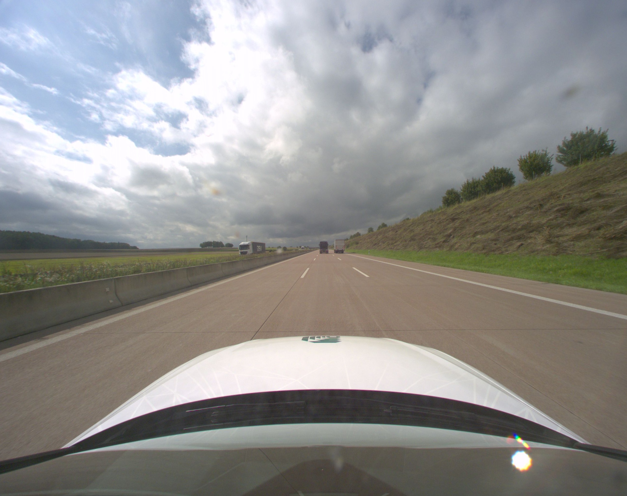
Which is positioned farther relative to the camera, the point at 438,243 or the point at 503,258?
the point at 438,243

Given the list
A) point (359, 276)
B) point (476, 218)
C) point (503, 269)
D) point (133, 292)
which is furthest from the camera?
point (476, 218)

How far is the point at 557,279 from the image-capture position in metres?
9.41

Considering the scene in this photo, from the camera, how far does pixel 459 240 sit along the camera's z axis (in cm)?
2724

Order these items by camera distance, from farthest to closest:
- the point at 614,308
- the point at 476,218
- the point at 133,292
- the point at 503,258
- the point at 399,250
the point at 399,250
the point at 476,218
the point at 503,258
the point at 133,292
the point at 614,308

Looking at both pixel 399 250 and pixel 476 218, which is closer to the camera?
pixel 476 218

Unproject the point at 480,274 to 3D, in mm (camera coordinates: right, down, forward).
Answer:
(8525, 1444, 12275)

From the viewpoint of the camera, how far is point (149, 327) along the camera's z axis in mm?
4708

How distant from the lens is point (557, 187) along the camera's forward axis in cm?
2267

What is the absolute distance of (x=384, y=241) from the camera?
6586 cm

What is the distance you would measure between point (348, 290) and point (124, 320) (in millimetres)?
6172

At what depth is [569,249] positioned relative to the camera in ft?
45.5

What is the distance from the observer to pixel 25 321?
4561mm

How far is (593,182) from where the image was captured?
1896cm

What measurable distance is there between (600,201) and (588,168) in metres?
9.05

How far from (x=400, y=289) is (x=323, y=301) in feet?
10.6

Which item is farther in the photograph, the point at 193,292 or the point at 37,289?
the point at 193,292

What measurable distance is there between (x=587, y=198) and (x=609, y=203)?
2.50m

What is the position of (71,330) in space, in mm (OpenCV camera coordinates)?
(-4788, 1605, 4552)

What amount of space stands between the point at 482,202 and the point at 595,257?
2658 centimetres

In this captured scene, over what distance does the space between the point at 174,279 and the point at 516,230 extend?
83.5 feet

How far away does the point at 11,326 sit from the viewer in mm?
4332

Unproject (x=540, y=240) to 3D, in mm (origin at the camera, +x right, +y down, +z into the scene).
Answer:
(15869, -426, 16751)
